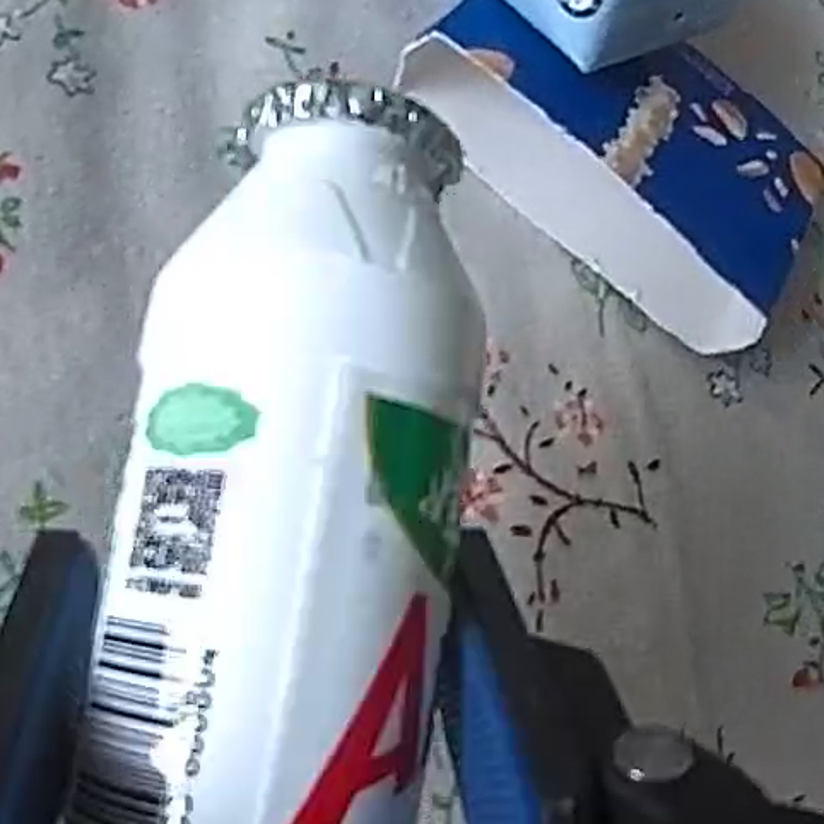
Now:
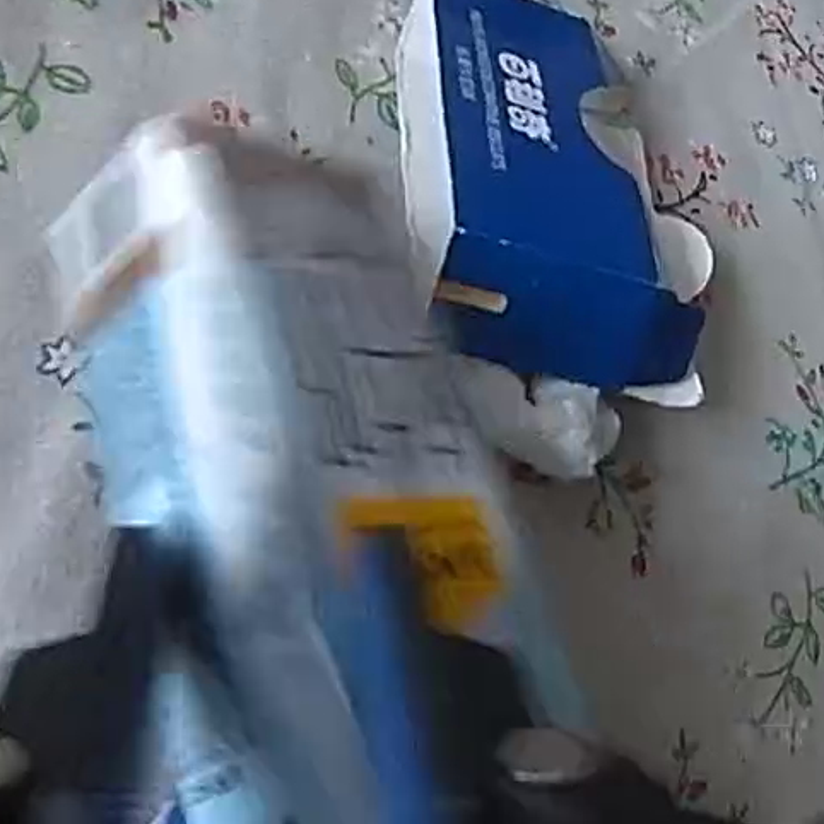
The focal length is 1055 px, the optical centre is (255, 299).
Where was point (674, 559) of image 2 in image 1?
[736, 11]
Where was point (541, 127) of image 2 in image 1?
out of view
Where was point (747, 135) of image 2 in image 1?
out of view
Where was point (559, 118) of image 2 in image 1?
out of view
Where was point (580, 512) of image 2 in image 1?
out of view
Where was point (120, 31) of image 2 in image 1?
out of view
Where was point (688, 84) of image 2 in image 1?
out of view
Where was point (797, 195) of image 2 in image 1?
out of view
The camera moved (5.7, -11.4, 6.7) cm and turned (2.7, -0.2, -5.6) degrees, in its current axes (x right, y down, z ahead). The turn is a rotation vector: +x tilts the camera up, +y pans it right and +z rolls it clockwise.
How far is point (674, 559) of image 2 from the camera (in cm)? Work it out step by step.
In image 1: (736, 11)
Lens distortion: too large to triangulate
Depth ≈ 21.4 cm
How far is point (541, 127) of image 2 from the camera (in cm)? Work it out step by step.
In image 1: out of view, so can't triangulate
Depth ≈ 21.5 cm
